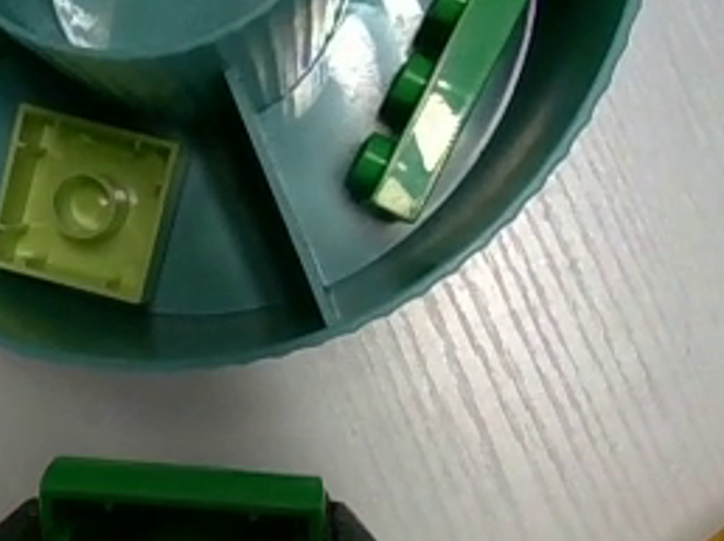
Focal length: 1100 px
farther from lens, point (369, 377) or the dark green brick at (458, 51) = Point (369, 377)
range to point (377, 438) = 26 centimeters
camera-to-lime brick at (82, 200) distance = 21 centimeters
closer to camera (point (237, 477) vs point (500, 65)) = Point (237, 477)
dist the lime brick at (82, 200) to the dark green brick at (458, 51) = 8 centimeters
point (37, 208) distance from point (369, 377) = 9 centimeters
